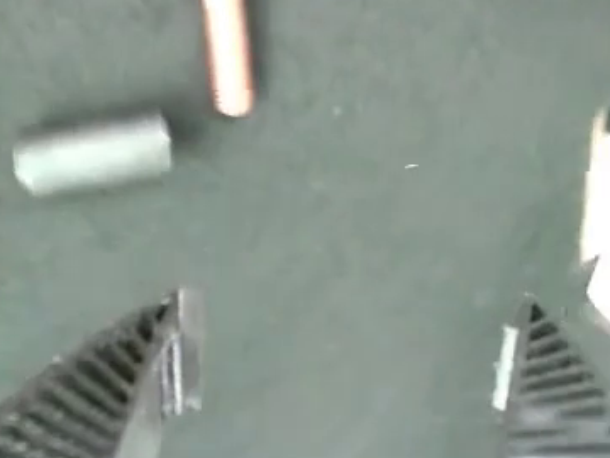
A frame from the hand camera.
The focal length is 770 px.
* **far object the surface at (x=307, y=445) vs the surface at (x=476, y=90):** The surface at (x=307, y=445).
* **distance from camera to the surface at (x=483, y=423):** 10.4 inches.
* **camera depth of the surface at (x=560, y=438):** 3.5 inches.
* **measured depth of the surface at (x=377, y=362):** 9.6 inches.
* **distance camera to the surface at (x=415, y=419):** 10.2 inches.
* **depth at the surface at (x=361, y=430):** 10.2 inches.
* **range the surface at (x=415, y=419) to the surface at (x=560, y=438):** 6.9 inches.
